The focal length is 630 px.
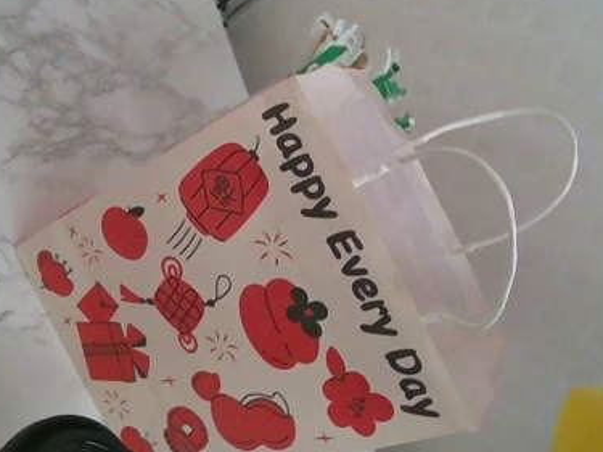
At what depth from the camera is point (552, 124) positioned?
2.308 ft

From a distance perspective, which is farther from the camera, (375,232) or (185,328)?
(185,328)

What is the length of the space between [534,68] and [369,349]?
1.579 ft

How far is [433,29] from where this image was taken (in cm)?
76.6

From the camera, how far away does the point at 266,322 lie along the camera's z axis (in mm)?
374

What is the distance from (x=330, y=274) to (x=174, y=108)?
0.39 m

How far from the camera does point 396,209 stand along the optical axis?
1.190 ft

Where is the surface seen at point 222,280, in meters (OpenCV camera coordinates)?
(-0.048, 0.033, 0.378)

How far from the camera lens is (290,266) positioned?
0.36 metres

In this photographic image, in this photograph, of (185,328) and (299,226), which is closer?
(299,226)

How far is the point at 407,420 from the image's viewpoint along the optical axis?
356mm

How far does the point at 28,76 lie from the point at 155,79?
16.7 centimetres

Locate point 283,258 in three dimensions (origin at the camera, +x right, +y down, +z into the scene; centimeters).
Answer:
(-1.1, 1.8, 35.7)

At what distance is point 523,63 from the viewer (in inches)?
28.17

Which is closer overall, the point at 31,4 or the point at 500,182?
the point at 31,4

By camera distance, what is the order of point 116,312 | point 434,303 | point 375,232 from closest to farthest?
point 375,232
point 434,303
point 116,312

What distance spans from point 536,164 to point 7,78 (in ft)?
1.79

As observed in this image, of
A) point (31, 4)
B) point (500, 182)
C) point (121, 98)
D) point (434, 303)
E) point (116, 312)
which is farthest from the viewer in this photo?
point (500, 182)

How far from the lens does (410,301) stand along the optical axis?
33.5cm

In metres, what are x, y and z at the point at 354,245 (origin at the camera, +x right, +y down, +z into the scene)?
(0.027, 0.010, 0.337)

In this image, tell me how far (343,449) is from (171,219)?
6.74 inches

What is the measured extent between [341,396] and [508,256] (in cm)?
42.5

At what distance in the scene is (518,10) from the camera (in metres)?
0.72
